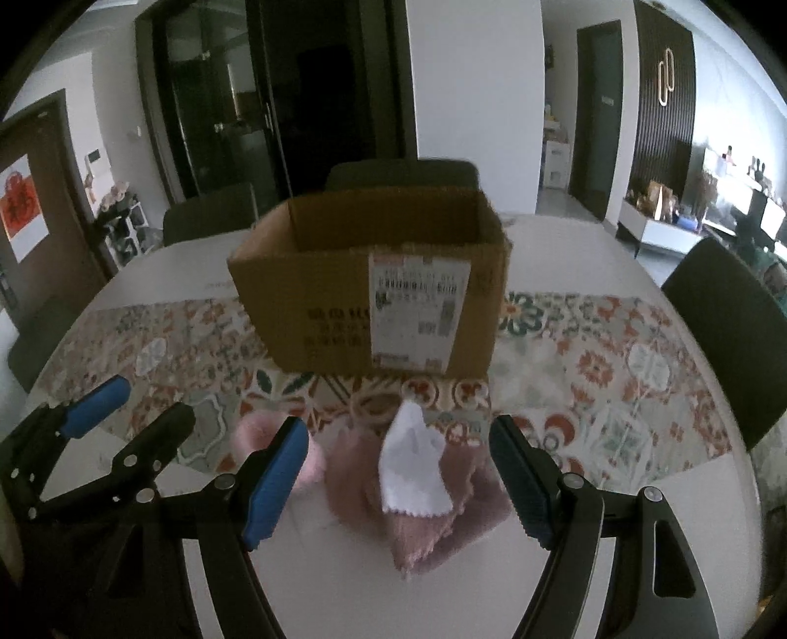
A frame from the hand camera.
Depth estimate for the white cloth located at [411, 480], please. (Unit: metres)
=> Depth: 0.203 m.
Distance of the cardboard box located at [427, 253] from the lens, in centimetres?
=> Somewhere near 20.6 cm.
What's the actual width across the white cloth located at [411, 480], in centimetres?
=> It's about 5.0 cm across.
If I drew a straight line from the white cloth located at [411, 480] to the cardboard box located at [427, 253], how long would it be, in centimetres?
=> Estimated: 16.2 cm.
